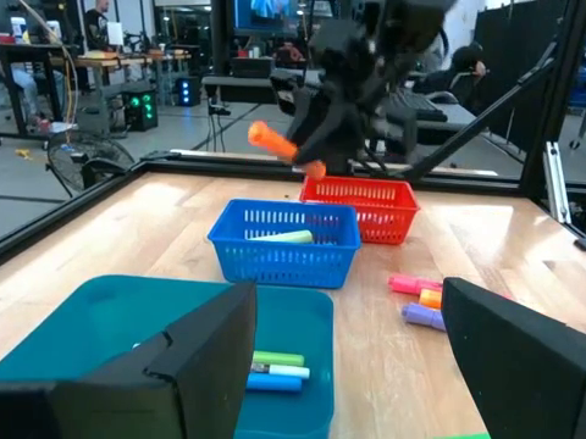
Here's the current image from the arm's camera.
Prompt: If the true camera distance of the blue marker at (261, 382) were mistakenly recorded as the distance of the neon-pink plastic marker at (405, 284), would the recorded value for the neon-pink plastic marker at (405, 284) be too high or too low?
Options: too high | too low
Response: too low

Prompt: Scanning the image from right to left, would you reach the neon-pink plastic marker at (405, 284) before or after the gripper?
Options: before | after
Response: before

Prompt: If this photo were flipped horizontally, would the orange marker at (266, 139) appear on the right or left side of the gripper?
Options: right | left
Response: right

Prompt: Suppose the orange marker at (266, 139) and the neon-pink plastic marker at (405, 284) switched positions. On which side of the neon-pink plastic marker at (405, 284) would the orange marker at (266, 139) then be, left or right?
Options: left | right
Response: right

Prompt: Would the neon-pink plastic marker at (405, 284) need a longer hook than the blue marker at (261, 382) to pull it in to the camera?
Options: no | yes
Response: yes

